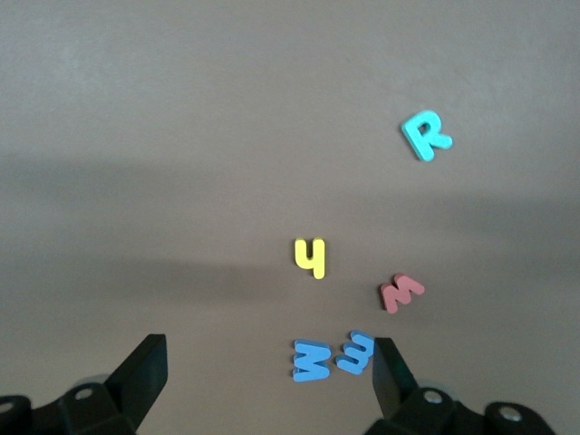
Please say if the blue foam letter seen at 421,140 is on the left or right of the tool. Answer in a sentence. In this image, the blue foam letter seen at 421,140 sits on the gripper's right.
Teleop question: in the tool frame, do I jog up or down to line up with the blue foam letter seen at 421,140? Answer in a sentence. To aim directly at the blue foam letter seen at 421,140, the end effector must shift, in its own frame, up.
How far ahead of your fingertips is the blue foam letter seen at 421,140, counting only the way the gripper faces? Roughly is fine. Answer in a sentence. The along-axis distance from the fingertips to the blue foam letter seen at 421,140 works out to 11 cm.
